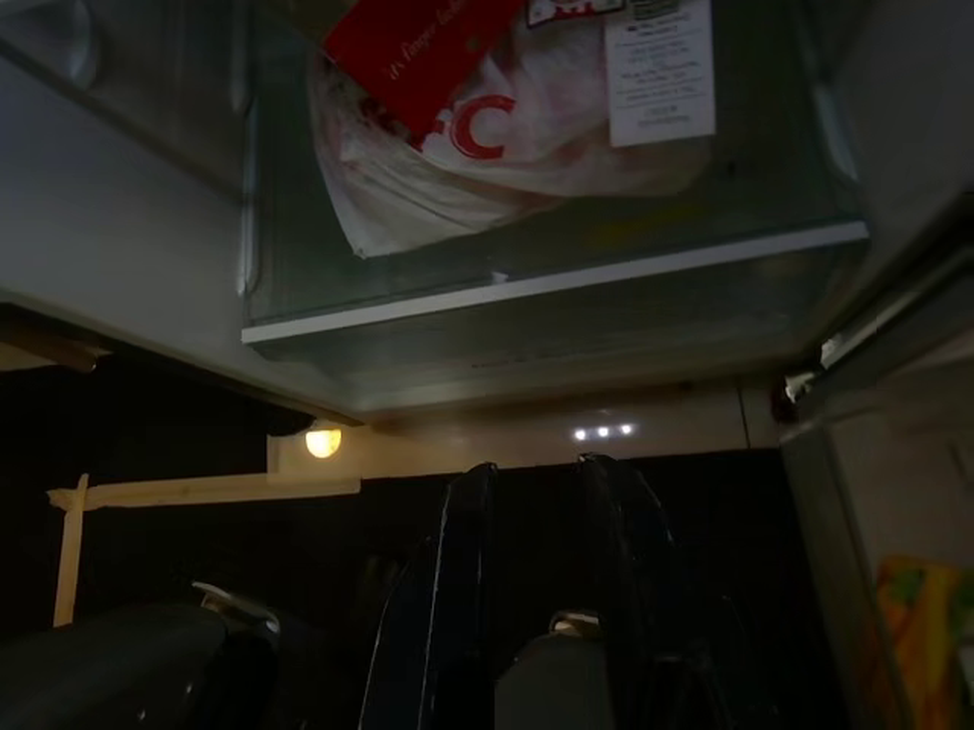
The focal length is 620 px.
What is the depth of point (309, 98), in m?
0.28
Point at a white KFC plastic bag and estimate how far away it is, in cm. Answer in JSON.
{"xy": [519, 145], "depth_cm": 25.0}
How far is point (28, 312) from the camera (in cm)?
23.0
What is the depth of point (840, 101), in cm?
29.1
